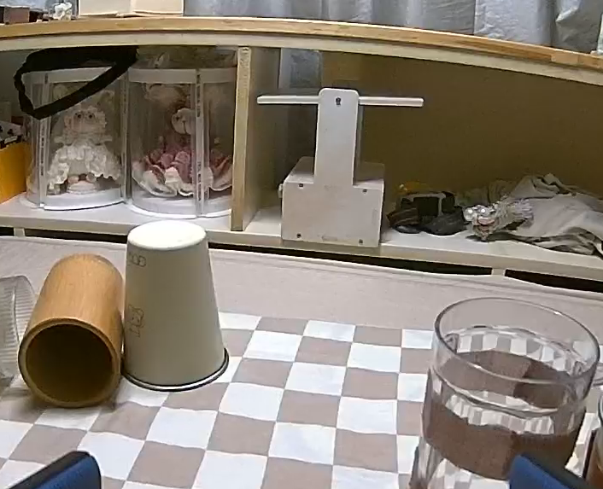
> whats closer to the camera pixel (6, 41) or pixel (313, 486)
Pixel (313, 486).
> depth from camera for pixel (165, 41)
79.1 centimetres.
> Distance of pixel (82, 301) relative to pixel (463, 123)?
77.0 centimetres.
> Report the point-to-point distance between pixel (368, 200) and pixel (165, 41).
33.7 centimetres.
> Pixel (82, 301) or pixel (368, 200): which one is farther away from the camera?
Pixel (368, 200).
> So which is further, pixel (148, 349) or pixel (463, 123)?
Pixel (463, 123).
